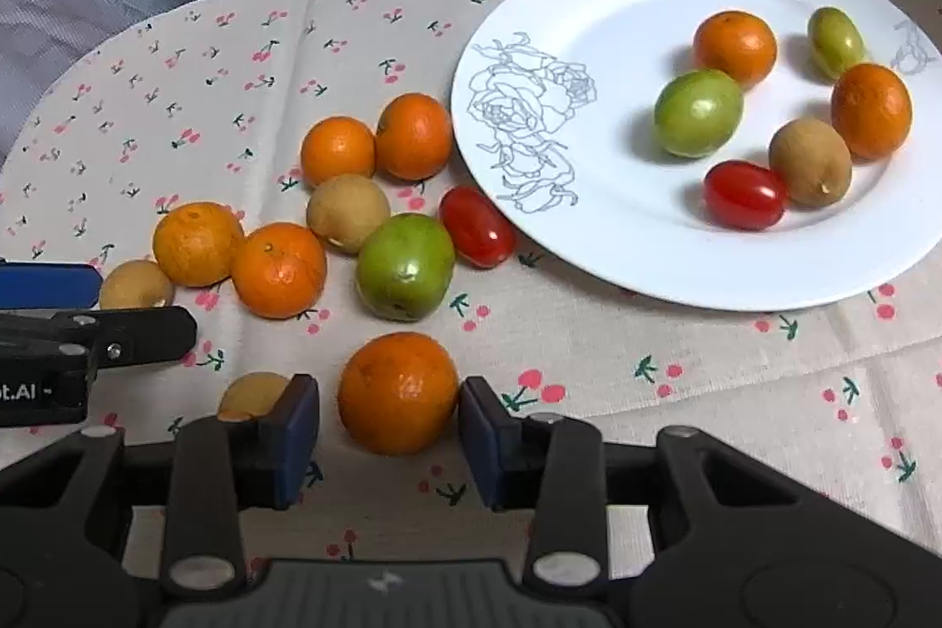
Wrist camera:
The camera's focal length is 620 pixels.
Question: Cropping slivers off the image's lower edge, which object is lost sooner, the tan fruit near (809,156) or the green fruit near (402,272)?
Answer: The green fruit.

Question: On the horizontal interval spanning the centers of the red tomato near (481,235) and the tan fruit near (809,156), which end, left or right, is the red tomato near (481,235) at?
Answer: Left.

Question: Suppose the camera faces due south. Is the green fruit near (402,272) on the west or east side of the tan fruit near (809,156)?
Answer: East.

